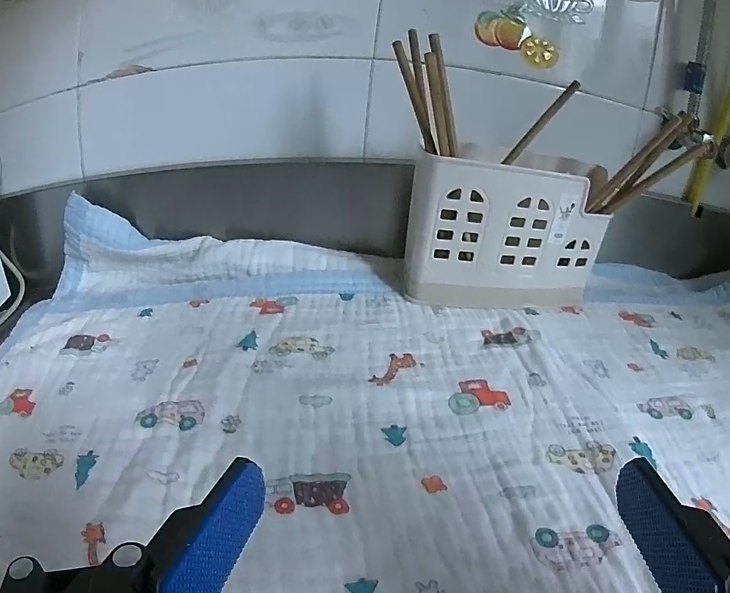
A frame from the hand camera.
Depth to pixel <504, 319>, please. Report lengths in centimeters.
39.0
i need the depth for pixel <505, 119>
Report lengths in centimeters.
43.8
Find the distance between pixel <637, 397> and pixel <394, 305>. Report lengths in centimeters.
23.0
Measure pixel <156, 407> to pixel <505, 119>, straight line. Report lengths in centimeters.
43.2
What's the camera depth reading for pixel <205, 25>, in centimeters?
36.4
